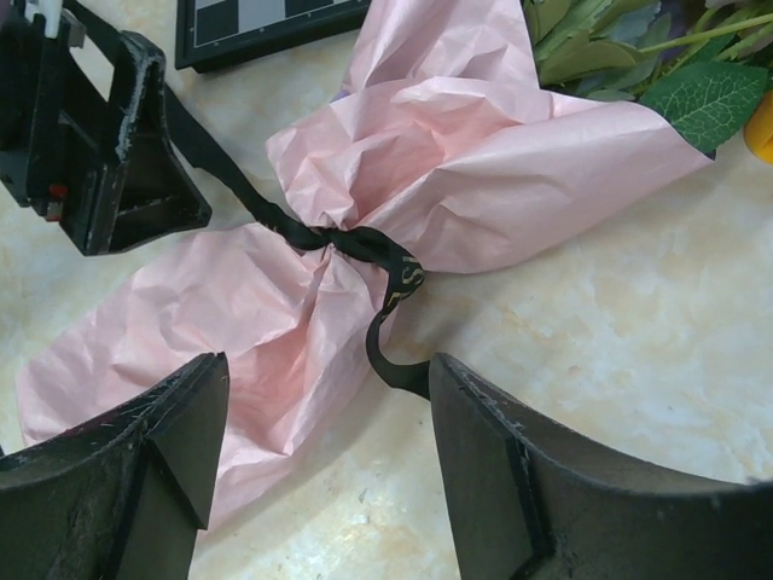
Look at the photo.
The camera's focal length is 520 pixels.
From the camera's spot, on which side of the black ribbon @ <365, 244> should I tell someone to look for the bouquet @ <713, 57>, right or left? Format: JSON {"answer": "right"}
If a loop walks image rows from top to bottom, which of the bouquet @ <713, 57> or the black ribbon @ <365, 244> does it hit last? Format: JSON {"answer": "the black ribbon"}
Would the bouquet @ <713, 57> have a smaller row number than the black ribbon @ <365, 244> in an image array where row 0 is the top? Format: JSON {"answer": "yes"}
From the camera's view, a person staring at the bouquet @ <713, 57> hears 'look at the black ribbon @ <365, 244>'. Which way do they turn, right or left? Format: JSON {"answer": "left"}
